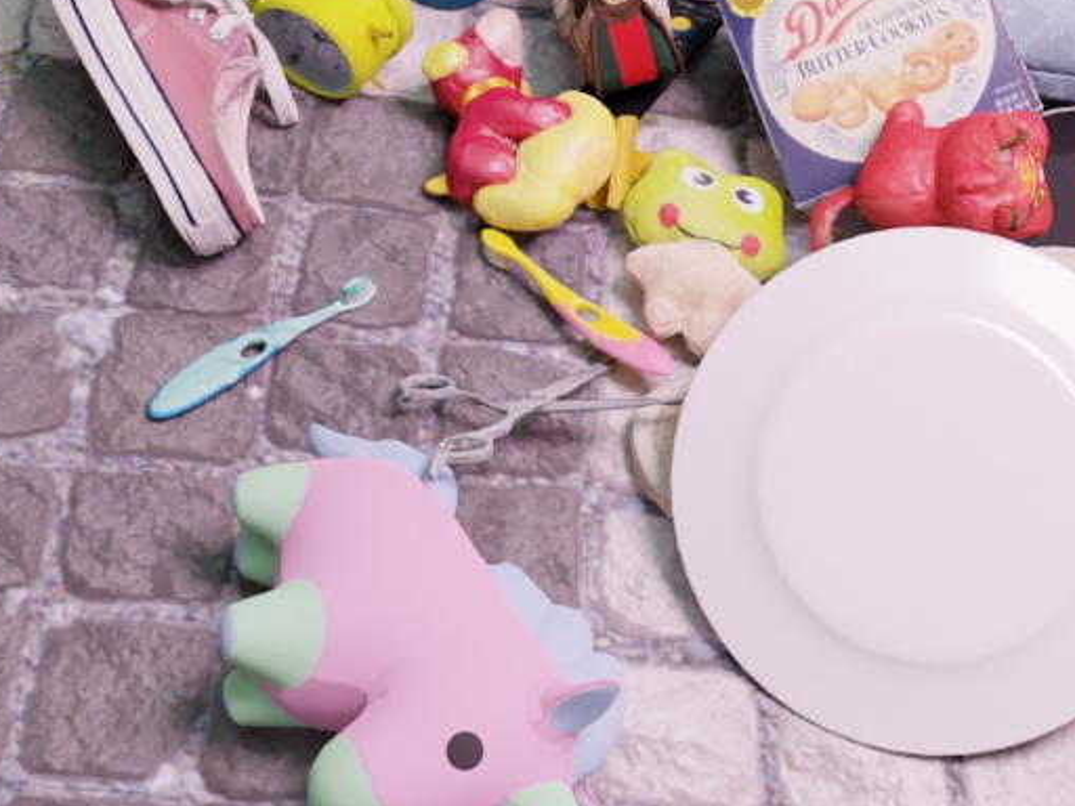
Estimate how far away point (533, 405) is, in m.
0.920
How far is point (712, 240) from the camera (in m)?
1.003
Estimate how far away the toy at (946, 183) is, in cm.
98.6
